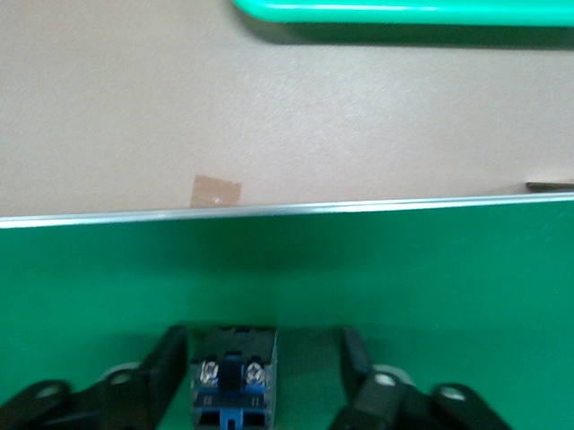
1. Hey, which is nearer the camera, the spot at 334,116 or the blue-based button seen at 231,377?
blue-based button seen at 231,377
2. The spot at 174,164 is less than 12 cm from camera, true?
no
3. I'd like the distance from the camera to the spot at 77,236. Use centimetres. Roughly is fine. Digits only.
15
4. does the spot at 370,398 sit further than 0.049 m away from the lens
yes
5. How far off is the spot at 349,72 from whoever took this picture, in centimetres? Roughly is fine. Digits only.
20
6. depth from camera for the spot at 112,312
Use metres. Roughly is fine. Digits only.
0.15
